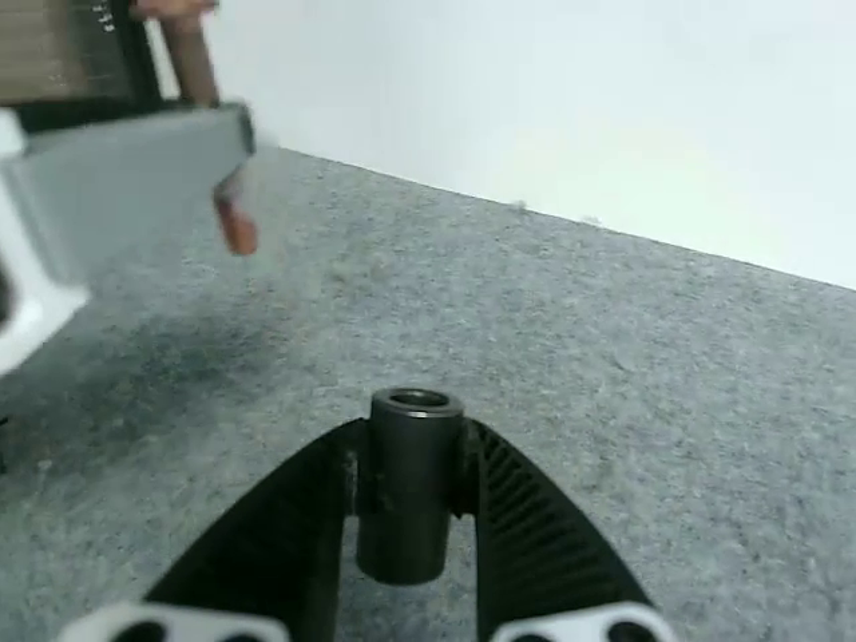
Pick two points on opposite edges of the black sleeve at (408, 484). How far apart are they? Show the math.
Physical size ≈ 4.1 cm
Edges: (398, 585), (418, 388)
Apparent size = √((418 − 398)² + (585 − 388)²) = 198 px
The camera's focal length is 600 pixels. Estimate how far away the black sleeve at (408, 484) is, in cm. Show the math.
Depth = focal length × physical size / apparent size = 600 × 4.1 / 198 = 12.4 cm
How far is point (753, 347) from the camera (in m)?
0.35
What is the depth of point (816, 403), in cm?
30.9
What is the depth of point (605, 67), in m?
0.42
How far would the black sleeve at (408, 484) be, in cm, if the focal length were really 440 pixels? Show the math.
Depth = focal length × physical size / apparent size = 440 × 4.1 / 198 = 9.1 cm
